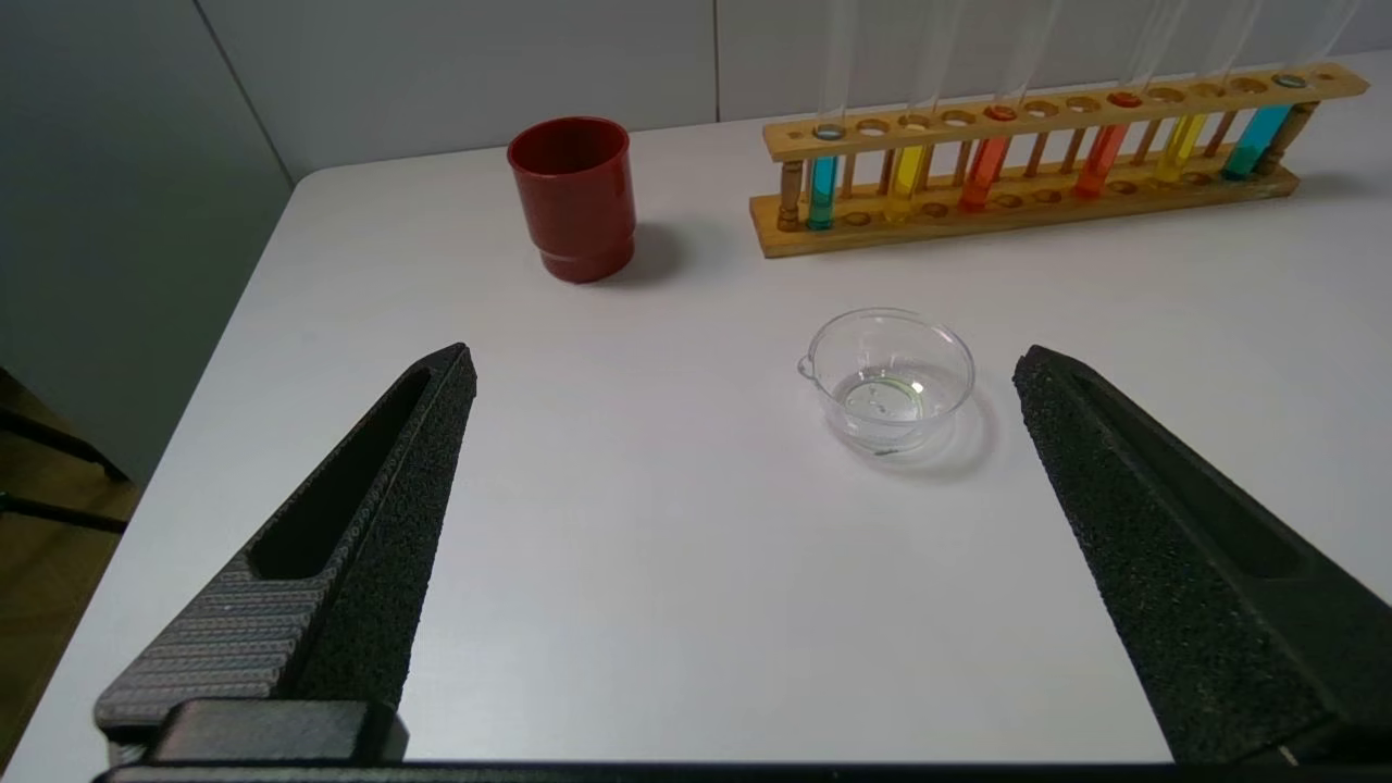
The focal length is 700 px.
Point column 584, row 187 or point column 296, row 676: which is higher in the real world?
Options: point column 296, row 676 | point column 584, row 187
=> point column 296, row 676
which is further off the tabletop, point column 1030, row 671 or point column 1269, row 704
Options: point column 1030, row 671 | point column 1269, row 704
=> point column 1269, row 704
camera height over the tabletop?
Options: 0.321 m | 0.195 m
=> 0.321 m
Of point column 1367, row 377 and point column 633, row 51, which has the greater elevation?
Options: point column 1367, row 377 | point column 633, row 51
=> point column 633, row 51
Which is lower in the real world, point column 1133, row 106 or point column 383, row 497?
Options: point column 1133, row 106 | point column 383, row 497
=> point column 1133, row 106
